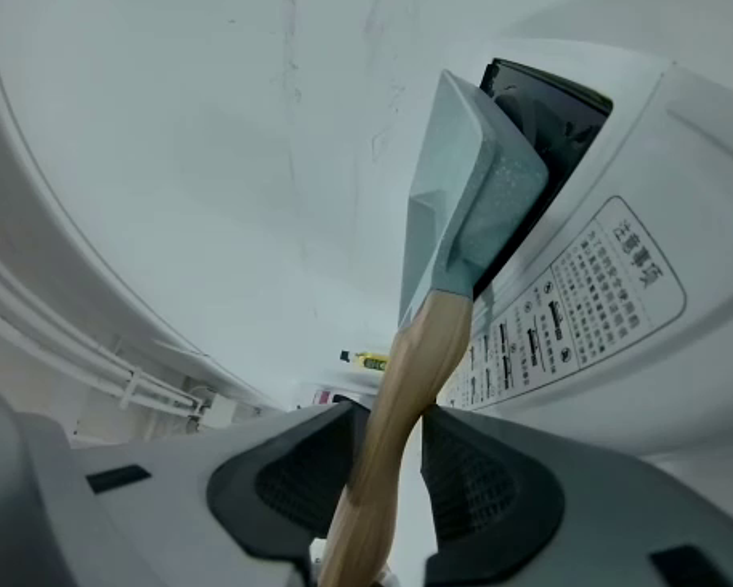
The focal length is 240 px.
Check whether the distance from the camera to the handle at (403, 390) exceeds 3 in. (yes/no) Yes.
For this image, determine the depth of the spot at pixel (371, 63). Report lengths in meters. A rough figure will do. 0.21 m.
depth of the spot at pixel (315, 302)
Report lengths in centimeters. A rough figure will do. 69 cm.
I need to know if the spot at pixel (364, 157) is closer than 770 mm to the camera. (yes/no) Yes.
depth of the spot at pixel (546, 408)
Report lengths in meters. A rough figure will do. 0.06 m.
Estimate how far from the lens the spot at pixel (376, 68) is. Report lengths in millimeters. 214 mm.
